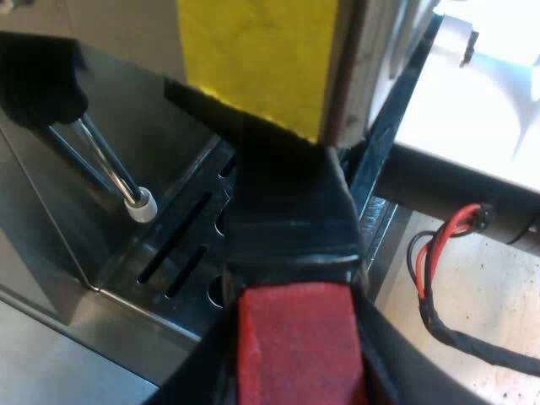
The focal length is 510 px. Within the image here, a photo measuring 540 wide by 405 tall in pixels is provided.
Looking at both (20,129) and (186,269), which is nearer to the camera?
(20,129)

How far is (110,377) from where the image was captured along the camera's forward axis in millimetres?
234

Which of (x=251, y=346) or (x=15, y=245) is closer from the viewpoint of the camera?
(x=251, y=346)

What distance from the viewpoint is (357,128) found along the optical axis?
0.08m

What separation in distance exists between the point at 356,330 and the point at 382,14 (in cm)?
5.2

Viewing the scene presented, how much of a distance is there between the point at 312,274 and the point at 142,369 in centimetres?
16.9

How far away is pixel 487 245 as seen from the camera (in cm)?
35.3

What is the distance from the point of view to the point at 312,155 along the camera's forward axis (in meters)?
0.11

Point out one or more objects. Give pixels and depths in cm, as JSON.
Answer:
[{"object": "slotted drip tray", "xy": [181, 245], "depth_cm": 26.9}, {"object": "espresso machine", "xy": [126, 101], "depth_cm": 21.8}]

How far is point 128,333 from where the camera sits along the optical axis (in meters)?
0.24

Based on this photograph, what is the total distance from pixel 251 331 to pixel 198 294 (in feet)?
0.56

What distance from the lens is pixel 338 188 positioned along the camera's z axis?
0.334 ft

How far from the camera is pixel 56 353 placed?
0.24 m

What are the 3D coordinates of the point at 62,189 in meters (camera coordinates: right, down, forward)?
(-0.086, -0.011, 0.207)

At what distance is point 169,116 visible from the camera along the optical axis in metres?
0.26

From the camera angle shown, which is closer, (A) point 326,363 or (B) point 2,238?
(A) point 326,363

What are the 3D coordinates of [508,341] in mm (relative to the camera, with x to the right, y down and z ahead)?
(140, 76, 311)
